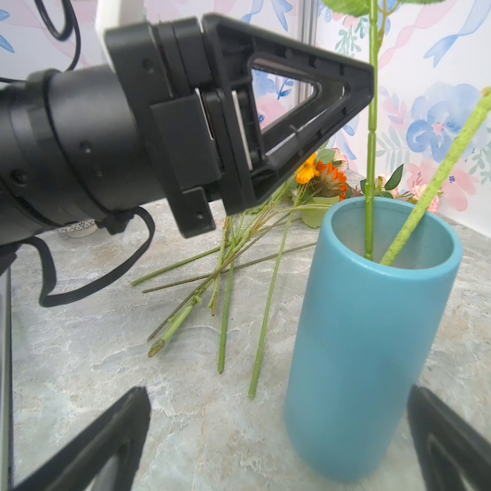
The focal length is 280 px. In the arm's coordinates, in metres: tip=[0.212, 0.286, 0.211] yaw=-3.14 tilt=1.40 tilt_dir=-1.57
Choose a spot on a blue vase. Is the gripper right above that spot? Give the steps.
Blue vase: at (366, 340)
Spot straight below the gripper: below the image
Error right in the image ~ 0.047 m
Error up in the image ~ 0.041 m
Image right, in the arm's axes = (cos(yaw), sin(yaw)) = (cos(-3.14), sin(-3.14)) = (-1.000, -0.002)
Image up, in the arm's axes = (-sin(yaw), cos(yaw)) = (0.002, -1.000)
Move = error right * image right + error up * image up = 0.047 * (-1.000, -0.002) + 0.041 * (0.002, -1.000) = (-0.047, -0.041) m
Target = tip + move = (0.212, 0.286) + (-0.047, -0.041) = (0.165, 0.245) m
Distance to move = sqrt((-0.047)**2 + (-0.041)**2) = 0.062 m
Lined up (within 0.02 m)? 0.062 >= 0.02, so no
